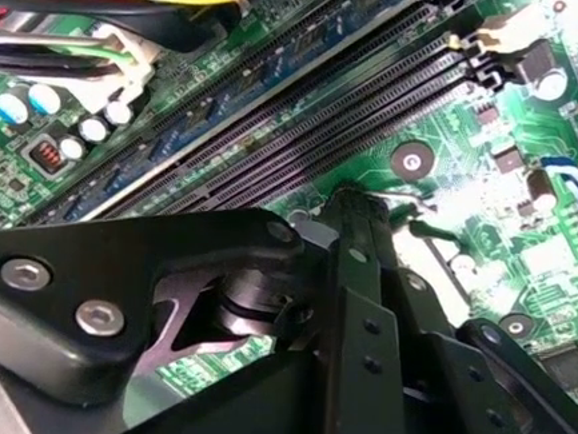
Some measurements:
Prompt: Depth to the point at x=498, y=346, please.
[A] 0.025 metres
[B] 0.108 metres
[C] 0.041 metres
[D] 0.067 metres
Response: B

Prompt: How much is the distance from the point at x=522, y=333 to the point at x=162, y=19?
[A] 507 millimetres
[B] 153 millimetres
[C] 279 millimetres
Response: B

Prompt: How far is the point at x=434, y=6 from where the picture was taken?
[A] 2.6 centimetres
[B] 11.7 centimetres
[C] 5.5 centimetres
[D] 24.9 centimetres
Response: B

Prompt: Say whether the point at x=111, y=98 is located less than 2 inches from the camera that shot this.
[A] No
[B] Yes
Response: A

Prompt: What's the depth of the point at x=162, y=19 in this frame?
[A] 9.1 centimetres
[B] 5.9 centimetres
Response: A

